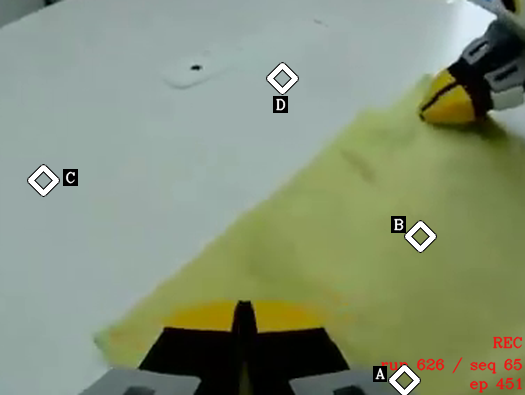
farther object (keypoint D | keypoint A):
keypoint D
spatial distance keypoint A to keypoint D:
24.5 cm
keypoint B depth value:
15.2 cm
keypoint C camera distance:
15.9 cm
